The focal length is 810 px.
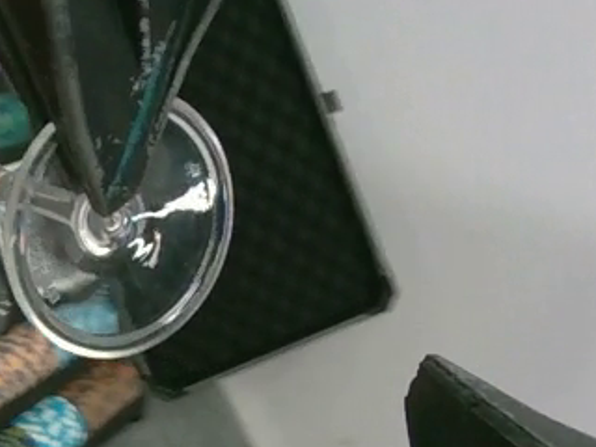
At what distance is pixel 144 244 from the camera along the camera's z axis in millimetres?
211

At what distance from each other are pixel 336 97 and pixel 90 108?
1.661 feet

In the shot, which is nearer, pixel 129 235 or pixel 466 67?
pixel 129 235

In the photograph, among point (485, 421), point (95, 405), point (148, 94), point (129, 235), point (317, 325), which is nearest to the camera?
point (485, 421)

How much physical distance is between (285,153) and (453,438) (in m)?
0.520

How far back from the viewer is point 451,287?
701 millimetres

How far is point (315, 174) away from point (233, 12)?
0.454ft

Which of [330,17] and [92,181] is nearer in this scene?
[92,181]

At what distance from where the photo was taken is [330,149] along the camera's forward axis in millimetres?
639

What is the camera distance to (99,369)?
55.9cm

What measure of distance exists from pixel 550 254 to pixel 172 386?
315 mm

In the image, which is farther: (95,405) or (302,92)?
(302,92)

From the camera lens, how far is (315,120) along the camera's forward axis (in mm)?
636

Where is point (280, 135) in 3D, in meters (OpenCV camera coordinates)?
(-0.016, -0.068, 0.635)

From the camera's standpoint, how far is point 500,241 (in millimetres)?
674

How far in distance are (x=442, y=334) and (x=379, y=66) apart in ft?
0.780

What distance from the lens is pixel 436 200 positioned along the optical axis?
677mm

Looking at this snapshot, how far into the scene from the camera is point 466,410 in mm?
121

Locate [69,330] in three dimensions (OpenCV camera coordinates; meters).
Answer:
(-0.058, 0.027, 0.197)

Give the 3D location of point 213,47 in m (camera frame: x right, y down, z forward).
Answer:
(-0.067, -0.134, 0.625)

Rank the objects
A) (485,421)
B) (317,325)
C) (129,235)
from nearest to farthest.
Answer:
(485,421)
(129,235)
(317,325)

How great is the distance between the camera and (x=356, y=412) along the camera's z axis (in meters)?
0.779

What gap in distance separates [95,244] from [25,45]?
2.28 inches
